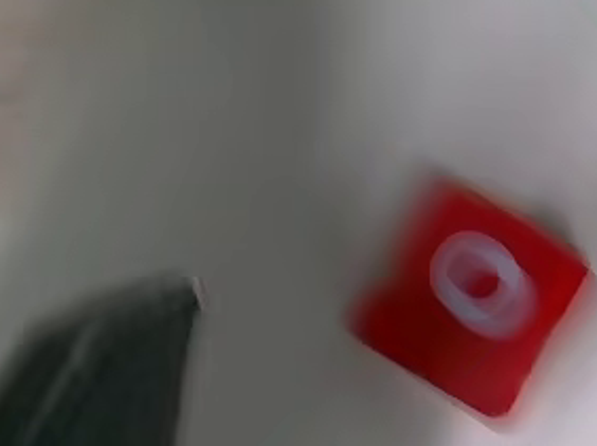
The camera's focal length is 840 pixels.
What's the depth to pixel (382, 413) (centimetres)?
~15.5 centimeters.
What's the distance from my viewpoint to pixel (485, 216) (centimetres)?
~15.0 centimeters.
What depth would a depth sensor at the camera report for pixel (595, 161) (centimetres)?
~16.0 centimeters.
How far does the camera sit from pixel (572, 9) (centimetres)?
~16.4 centimeters.
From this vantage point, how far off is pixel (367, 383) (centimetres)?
~15.6 centimeters.
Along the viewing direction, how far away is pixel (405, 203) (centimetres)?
~16.0 centimeters.
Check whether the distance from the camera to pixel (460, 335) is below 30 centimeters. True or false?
True.
